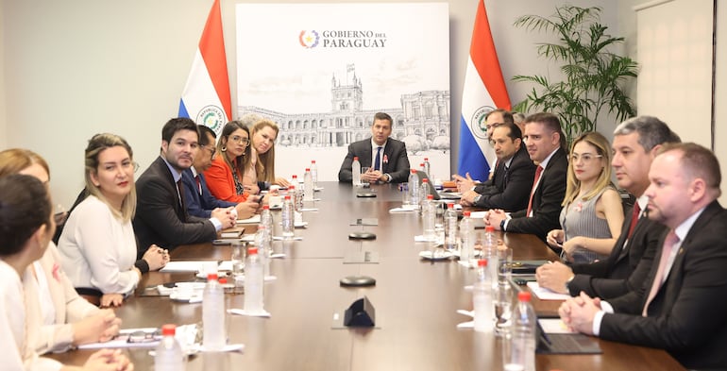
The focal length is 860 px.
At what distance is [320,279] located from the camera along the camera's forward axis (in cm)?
373

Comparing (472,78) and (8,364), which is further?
(472,78)

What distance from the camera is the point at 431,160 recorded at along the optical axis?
966 cm

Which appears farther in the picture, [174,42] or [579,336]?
[174,42]

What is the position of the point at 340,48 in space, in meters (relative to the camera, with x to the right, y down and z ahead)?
(-0.25, -1.50, 9.45)

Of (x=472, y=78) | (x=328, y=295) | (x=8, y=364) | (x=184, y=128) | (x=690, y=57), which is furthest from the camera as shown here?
(x=472, y=78)

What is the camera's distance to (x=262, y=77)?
940 cm

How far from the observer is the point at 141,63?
9.62 m

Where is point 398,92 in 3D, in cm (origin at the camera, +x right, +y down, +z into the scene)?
(39, -103, 950)

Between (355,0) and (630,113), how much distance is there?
319 cm

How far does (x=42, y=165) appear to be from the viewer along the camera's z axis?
329cm

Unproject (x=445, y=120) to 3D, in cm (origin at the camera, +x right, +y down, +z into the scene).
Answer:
(91, -72, 958)

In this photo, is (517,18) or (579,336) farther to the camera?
(517,18)

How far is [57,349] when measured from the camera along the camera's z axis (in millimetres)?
2717

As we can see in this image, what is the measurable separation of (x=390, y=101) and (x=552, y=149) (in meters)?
4.12

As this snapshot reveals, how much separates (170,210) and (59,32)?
5.38 metres

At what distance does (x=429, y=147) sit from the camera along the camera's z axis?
9633 mm

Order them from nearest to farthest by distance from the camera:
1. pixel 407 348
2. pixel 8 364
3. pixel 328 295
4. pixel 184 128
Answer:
pixel 8 364, pixel 407 348, pixel 328 295, pixel 184 128

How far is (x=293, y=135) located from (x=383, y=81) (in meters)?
1.16

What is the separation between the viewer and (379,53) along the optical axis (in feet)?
30.9

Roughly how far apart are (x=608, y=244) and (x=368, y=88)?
17.8 ft

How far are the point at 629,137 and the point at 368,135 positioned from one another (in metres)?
5.77

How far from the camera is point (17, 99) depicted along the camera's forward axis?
9.60 meters
